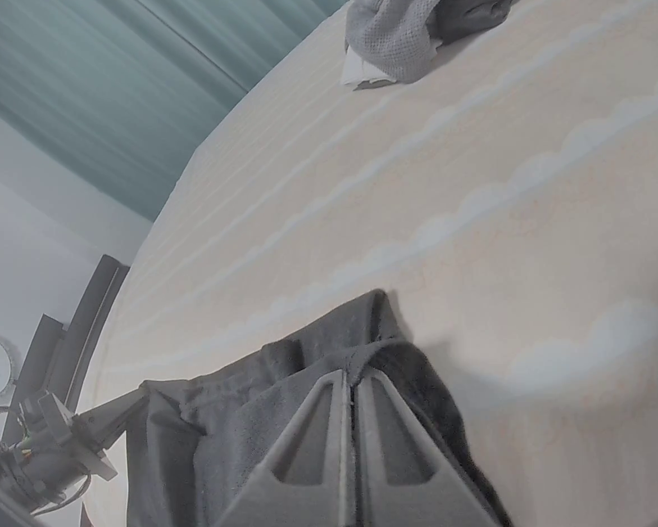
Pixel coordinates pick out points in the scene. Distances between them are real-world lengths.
As the crow flies, point <488, 421> to point <458, 129> is 0.15 metres.
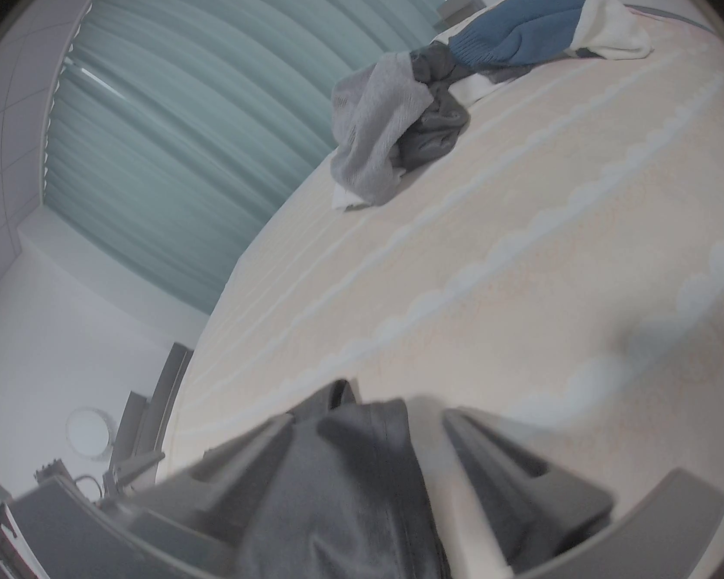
As the crow flies, point <176, 357> to point <522, 279> is 2.70 metres.
